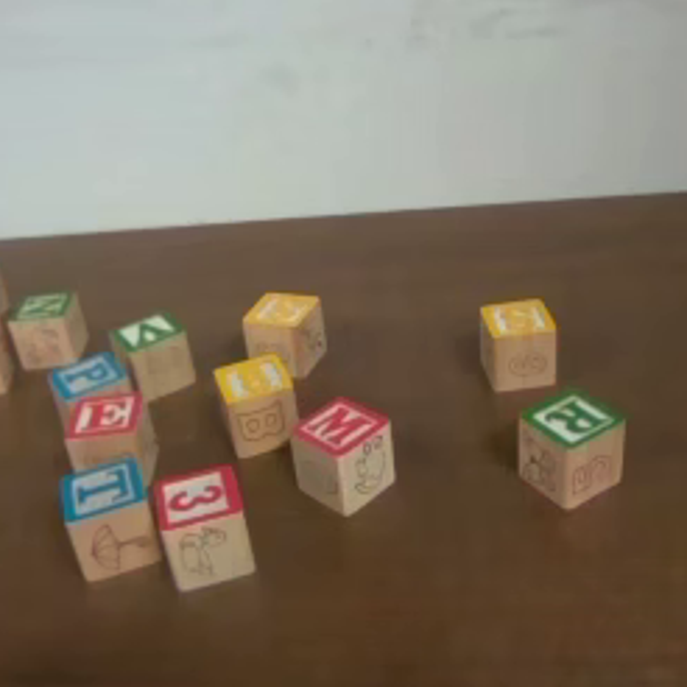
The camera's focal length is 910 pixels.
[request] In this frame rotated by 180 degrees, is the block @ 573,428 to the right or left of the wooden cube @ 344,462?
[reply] Left
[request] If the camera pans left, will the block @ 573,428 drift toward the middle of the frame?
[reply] No
